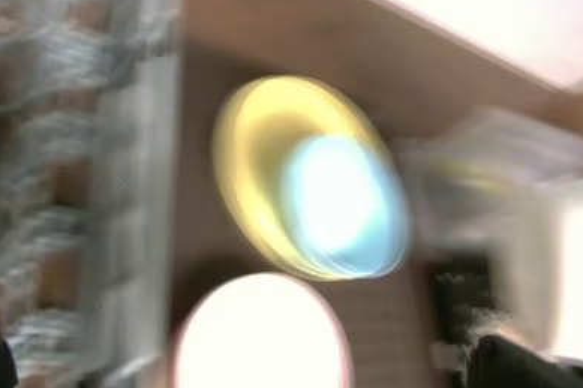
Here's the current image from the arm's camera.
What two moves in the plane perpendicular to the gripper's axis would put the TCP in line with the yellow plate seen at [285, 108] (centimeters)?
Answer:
Right by 4.1 cm, then down by 6.3 cm.
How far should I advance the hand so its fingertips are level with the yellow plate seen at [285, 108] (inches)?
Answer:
14.3 in.
